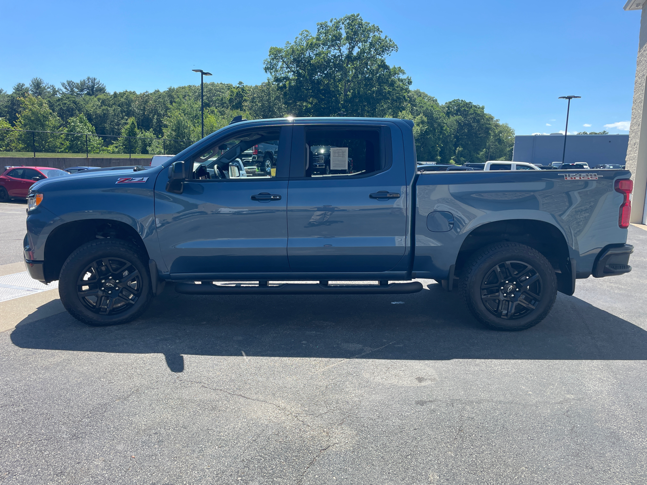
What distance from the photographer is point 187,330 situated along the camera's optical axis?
4.93 metres

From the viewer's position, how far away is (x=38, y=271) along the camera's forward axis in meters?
4.98

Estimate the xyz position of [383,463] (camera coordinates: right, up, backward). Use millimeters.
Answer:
(337, -1239, -2701)

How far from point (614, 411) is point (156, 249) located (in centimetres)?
413

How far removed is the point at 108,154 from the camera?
35156mm

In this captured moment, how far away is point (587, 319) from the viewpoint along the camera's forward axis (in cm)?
537

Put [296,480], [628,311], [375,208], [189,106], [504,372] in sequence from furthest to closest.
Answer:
[189,106], [628,311], [375,208], [504,372], [296,480]

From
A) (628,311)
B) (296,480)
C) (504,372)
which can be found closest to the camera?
(296,480)

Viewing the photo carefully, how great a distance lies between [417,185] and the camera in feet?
15.5

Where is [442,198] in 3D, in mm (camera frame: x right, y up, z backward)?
(1168, 434, -4727)

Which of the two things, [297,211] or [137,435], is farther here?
[297,211]

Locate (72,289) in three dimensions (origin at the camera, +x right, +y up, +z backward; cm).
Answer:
(-251, -47, -483)

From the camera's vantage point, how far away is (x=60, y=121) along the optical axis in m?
58.6

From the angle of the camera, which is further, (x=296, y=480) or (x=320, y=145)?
(x=320, y=145)

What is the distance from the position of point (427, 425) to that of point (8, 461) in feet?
8.09

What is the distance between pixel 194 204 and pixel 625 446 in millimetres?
3953

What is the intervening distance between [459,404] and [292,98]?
5410 centimetres

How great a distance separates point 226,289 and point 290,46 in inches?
2135

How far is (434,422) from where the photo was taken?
3137 millimetres

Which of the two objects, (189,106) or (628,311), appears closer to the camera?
(628,311)

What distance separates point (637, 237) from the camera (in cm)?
1216

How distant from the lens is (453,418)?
10.5 ft

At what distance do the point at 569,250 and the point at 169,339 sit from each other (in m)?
4.07
